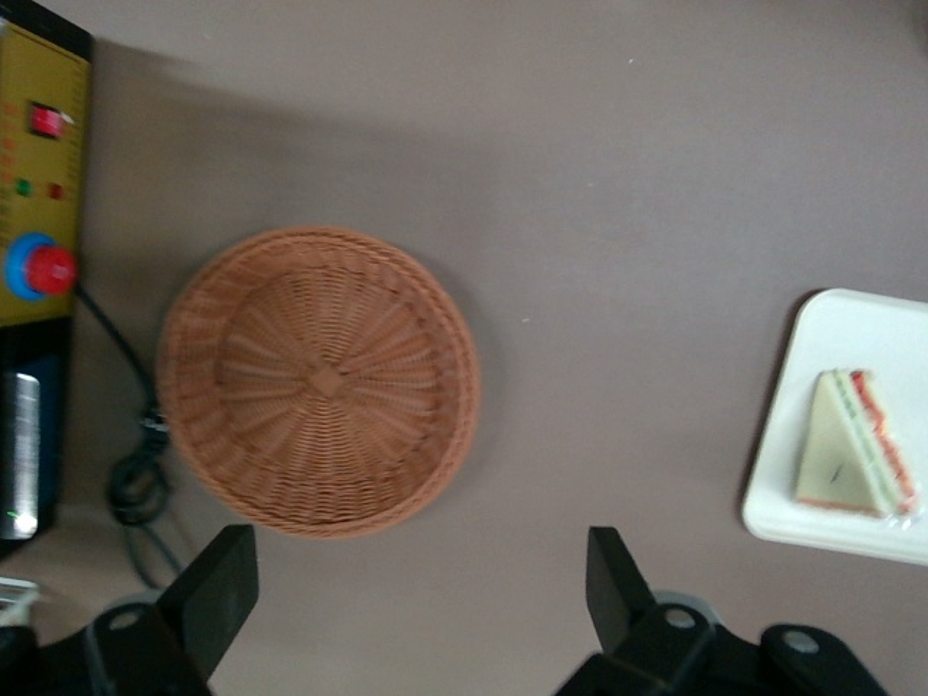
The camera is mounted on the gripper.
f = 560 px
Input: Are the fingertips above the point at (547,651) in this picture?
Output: yes
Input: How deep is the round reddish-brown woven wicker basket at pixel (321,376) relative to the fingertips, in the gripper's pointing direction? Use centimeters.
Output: 38.9
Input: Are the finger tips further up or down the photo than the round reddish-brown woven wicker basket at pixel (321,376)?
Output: down
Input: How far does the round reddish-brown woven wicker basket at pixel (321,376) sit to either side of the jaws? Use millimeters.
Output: left 129
